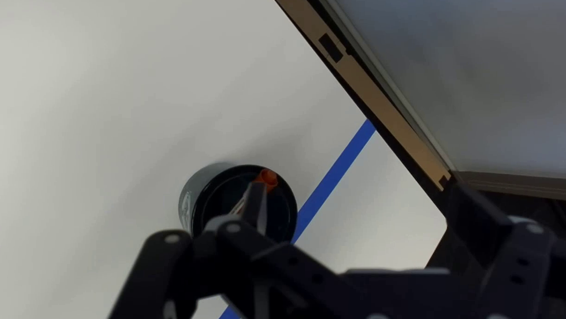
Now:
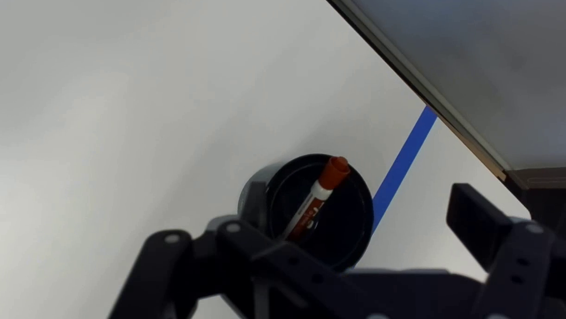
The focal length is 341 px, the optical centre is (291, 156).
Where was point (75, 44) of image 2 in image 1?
[27, 37]
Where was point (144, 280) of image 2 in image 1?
on the gripper
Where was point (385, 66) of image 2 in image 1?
[332, 81]
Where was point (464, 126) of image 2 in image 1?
[419, 126]
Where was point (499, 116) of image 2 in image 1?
[450, 121]
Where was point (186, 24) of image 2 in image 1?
[142, 26]
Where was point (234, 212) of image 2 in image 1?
[175, 206]
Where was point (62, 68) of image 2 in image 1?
[12, 60]
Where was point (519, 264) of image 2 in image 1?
on the gripper
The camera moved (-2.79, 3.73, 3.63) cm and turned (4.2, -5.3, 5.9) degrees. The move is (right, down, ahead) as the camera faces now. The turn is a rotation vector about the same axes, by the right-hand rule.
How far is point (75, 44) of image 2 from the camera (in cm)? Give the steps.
In image 1: (27, 37)
Lens distortion: small
Without the rotation = (27, 37) rotated by (-4.2, 5.3, -5.9) degrees = (70, 95)
Disparity in y = 95 - 44 = 51 px
Pixels from centre = 95 - 156 = -61 px
Depth = (focal length × move down - pixels from centre × move ahead) / disparity = (341 × 3.73 - (-61) × 3.63) / 51 = (1271.93 - (-221.43)) / 51 = 1493.36 / 51 = 29.3 cm
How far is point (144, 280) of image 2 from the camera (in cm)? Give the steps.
In image 1: it moves with the camera, so can't triangulate
Estimated depth ≈ 9.0 cm
